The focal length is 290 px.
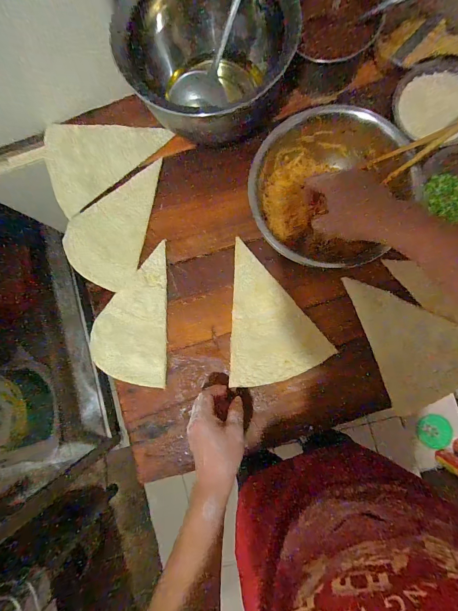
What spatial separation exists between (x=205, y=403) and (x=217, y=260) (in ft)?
0.81

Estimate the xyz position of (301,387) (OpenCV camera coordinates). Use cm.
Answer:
(12.3, 13.8, 49.4)

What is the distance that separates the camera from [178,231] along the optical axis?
0.54 m

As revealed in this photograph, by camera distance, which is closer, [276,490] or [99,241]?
[276,490]

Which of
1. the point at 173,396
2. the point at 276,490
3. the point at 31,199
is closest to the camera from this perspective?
the point at 276,490

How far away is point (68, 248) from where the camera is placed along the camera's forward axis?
1.798ft

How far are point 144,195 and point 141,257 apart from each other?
0.378ft

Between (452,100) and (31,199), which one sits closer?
(452,100)

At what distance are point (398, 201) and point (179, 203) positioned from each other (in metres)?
0.37

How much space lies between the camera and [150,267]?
1.732 ft

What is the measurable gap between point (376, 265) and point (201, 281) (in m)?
0.30

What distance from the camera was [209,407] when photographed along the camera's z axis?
16.05 inches

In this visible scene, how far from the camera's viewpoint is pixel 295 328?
503mm

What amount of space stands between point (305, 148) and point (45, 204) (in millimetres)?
663

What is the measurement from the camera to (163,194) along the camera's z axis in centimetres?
53.9

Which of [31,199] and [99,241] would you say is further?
[31,199]

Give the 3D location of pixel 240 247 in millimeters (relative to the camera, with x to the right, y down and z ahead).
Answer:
(20, -103, 518)

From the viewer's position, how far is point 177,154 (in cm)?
53.0

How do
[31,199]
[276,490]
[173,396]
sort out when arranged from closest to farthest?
1. [276,490]
2. [173,396]
3. [31,199]

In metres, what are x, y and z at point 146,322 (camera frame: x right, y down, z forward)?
(-0.146, 0.030, 0.520)

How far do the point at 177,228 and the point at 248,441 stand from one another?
1.283ft

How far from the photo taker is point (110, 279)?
0.53 m

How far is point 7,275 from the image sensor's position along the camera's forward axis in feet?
1.19
